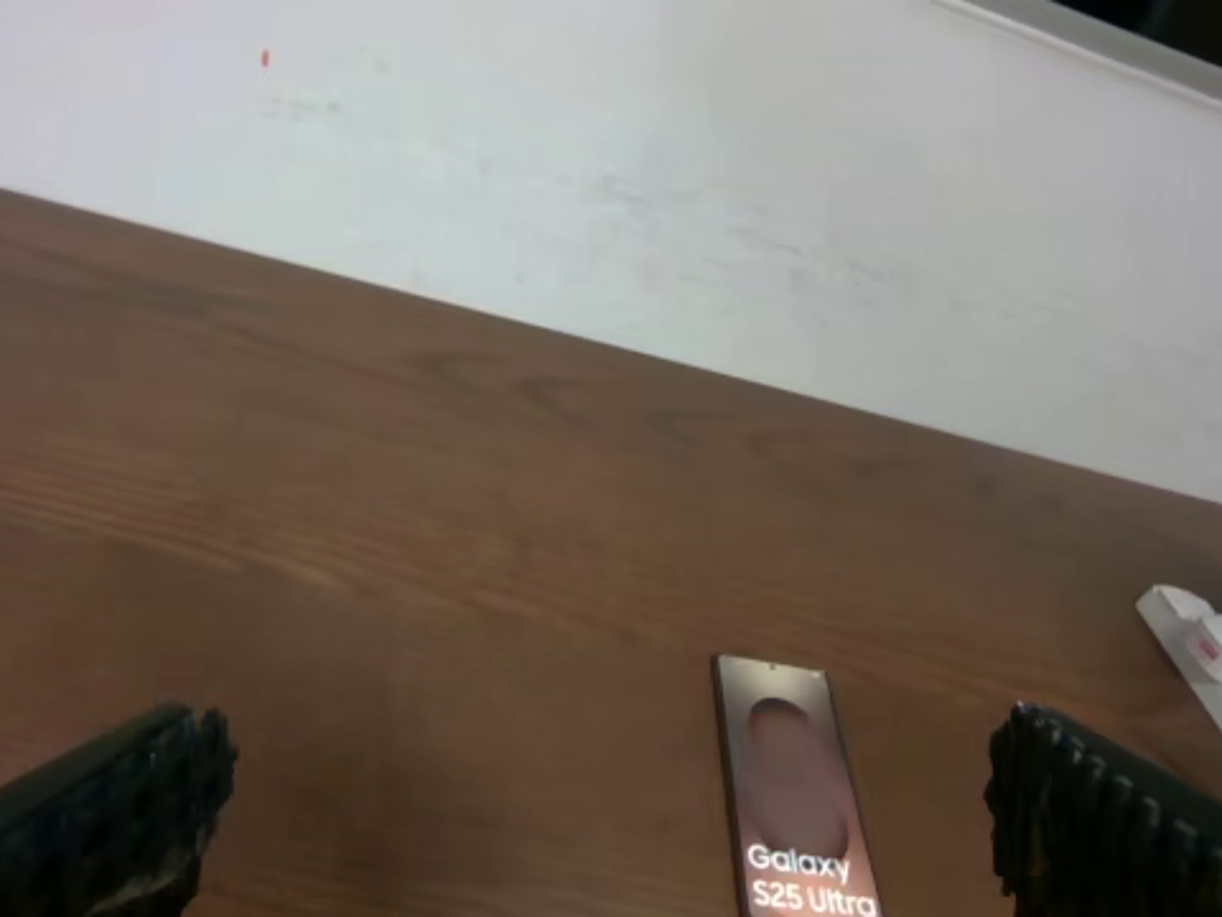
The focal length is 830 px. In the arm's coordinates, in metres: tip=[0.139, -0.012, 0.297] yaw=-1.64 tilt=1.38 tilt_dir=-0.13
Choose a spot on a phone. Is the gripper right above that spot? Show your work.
Phone: pixel (803, 874)
Spot straight below the gripper: below the picture
Offset right in the picture ≈ 0.200 m
Offset up in the picture ≈ 0.150 m
Picture right, in the arm's axes = (cos(yaw), sin(yaw)) = (cos(-1.64), sin(-1.64)) = (-0.069, -0.998)
Picture up, in the arm's axes = (-sin(yaw), cos(yaw)) = (0.998, -0.069)
Move = offset right · picture right + offset up · picture up = 0.200 · (-0.069, -0.998) + 0.150 · (0.998, -0.069) = (0.136, -0.210) m
New position = tip + move = (0.139, -0.012) + (0.136, -0.210) = (0.275, -0.222) m
Distance to move = √(0.136² + (-0.210)²) = 0.250 m
Lined up (within 0.02 m)? 0.250 ≥ 0.02, so no
